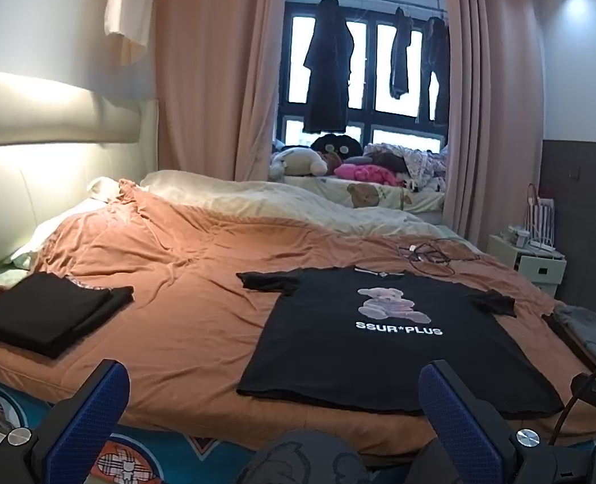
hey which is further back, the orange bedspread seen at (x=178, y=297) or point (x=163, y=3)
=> point (x=163, y=3)
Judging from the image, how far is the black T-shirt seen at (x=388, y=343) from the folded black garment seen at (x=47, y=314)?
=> 64.2 cm
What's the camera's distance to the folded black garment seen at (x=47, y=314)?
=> 50.6 cm
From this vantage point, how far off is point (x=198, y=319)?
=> 67.5 cm
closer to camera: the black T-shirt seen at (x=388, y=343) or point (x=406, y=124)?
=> the black T-shirt seen at (x=388, y=343)
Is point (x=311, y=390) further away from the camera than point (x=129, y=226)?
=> no
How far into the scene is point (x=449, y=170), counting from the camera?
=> 189.1 cm
